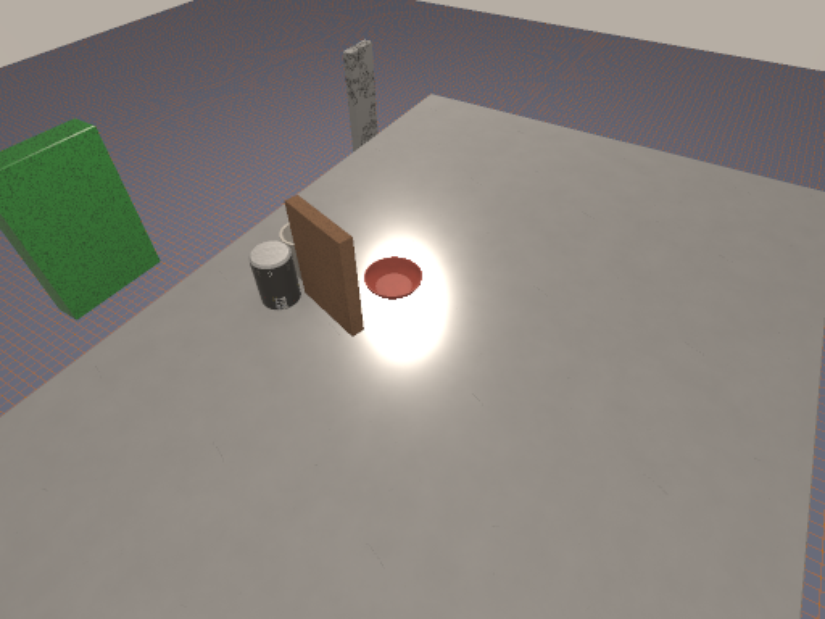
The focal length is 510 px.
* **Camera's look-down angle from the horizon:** 46 deg
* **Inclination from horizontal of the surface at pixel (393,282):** 0 deg
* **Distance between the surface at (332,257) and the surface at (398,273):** 24.0 cm
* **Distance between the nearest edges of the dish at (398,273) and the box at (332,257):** 5.6 cm
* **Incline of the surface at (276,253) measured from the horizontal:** 2 deg
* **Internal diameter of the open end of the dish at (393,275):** 10.7 cm
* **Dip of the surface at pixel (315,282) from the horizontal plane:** 90 deg
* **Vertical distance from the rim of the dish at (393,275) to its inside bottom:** 2.5 cm
